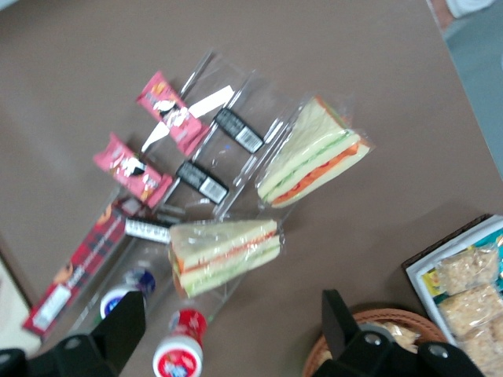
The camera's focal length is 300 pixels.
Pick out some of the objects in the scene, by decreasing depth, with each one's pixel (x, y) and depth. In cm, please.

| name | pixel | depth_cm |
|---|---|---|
| brown wicker basket | [428, 331] | 56.3 |
| clear plastic tray | [152, 256] | 54.6 |
| clear plastic tray | [266, 111] | 54.2 |
| clear plastic tray | [214, 80] | 53.0 |
| pink snack packet | [117, 159] | 47.0 |
| pink snack packet | [158, 96] | 46.4 |
| red plaid box | [107, 232] | 44.0 |
| wrapped sandwich | [319, 148] | 31.8 |
| wrapped sandwich | [203, 257] | 31.5 |

